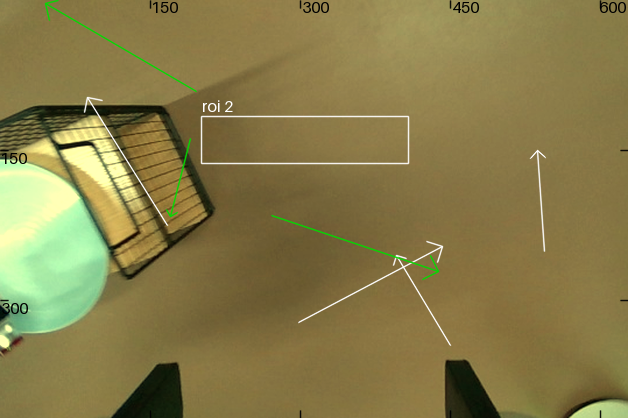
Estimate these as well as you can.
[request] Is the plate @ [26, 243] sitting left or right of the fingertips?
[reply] Left, no doubt.
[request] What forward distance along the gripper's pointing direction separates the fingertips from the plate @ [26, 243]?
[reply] Around 30cm forward.
